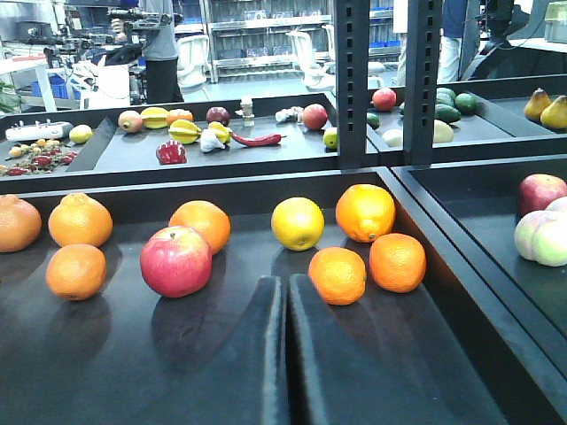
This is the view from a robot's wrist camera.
Along the camera's viewing axis, the brighter red apple at (x=175, y=257) is 567 mm out.
The span of the brighter red apple at (x=175, y=257) from edge to edge is 92 mm.
